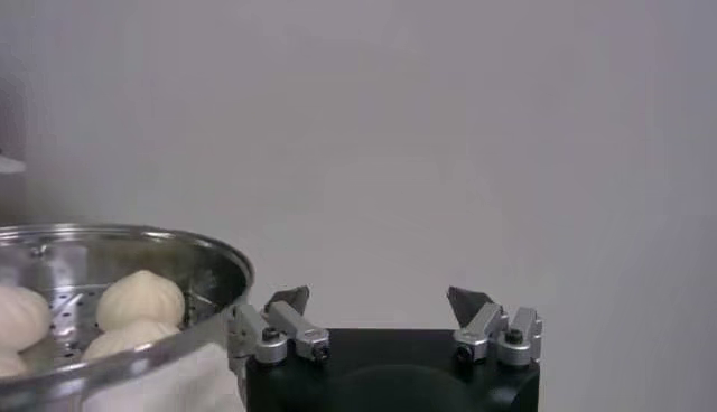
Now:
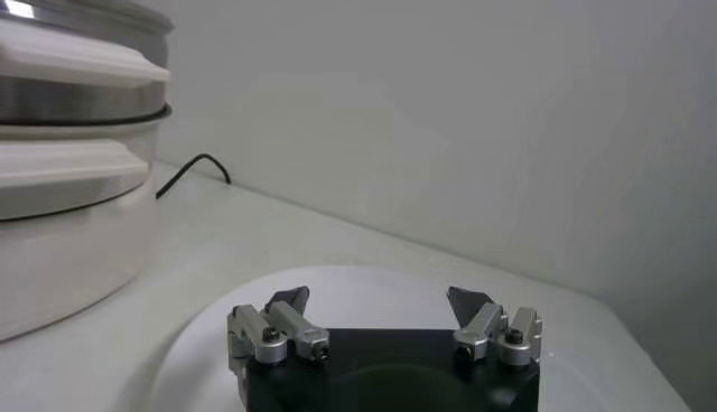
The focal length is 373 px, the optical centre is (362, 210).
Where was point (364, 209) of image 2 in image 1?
hidden
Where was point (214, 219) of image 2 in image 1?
hidden
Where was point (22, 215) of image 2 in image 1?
out of view
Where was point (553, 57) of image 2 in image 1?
[630, 223]
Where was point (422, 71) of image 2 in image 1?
[486, 235]
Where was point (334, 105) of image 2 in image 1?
[399, 266]
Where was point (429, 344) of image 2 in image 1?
on the gripper
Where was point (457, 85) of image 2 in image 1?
[525, 249]
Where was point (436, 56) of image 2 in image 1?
[499, 221]
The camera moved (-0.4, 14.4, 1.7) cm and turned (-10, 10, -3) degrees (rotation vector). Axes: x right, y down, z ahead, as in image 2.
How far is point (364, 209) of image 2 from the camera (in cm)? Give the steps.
Match in image 1: hidden, so can't triangulate
Depth by eye ~ 59.9 cm
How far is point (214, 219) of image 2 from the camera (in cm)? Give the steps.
Match in image 1: hidden, so can't triangulate
Depth by eye ~ 49.6 cm
